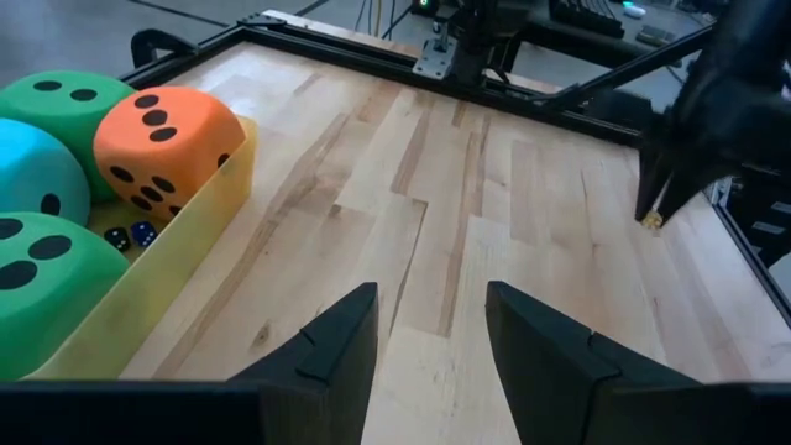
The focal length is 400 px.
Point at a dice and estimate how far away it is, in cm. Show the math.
Position in the image: (171, 134)
Edges: (116, 192), (205, 94)
Size in the image = √((205 - 116)² + (192 - 94)²) = 132 px
Physical size ≈ 10.0 cm
Distance = focal length × physical size / size in the image = 400 × 10.0 / 132 = 30.3 cm
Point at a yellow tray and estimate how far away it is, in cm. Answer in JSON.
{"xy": [94, 354], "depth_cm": 20.5}
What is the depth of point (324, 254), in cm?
34.0
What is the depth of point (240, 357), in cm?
26.0
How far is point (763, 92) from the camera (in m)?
0.299
